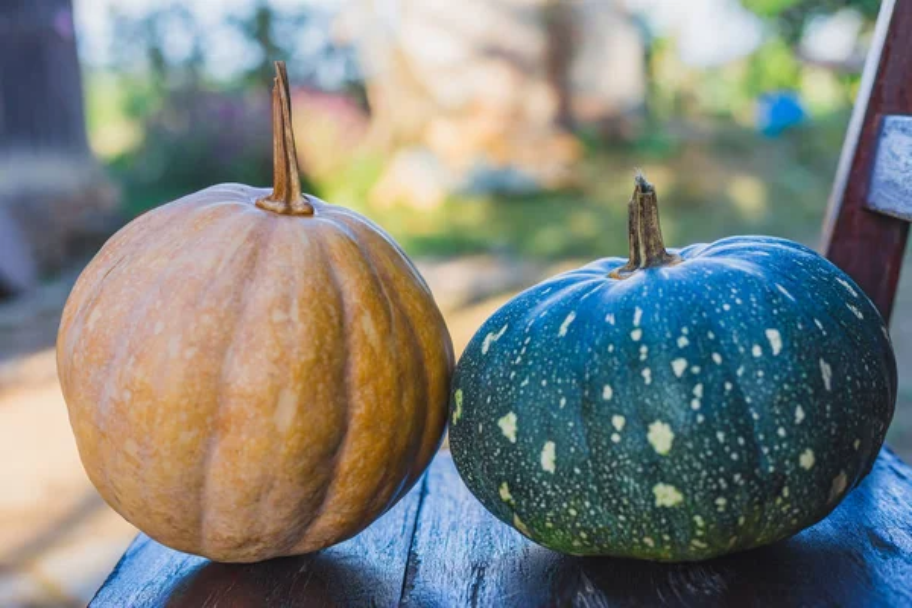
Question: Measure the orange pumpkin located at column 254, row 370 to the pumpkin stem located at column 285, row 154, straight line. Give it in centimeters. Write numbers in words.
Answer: Twelve centimetres.

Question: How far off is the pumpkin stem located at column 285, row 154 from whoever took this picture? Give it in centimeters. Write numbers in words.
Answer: Seventy centimetres.

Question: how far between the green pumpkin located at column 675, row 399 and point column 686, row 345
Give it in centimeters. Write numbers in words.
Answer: Three centimetres.

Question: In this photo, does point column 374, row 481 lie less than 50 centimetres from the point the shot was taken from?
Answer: No.

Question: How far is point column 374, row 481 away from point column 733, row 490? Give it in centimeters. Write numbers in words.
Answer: Eighteen centimetres.

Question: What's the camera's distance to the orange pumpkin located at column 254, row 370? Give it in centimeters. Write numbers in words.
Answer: Sixty-four centimetres.

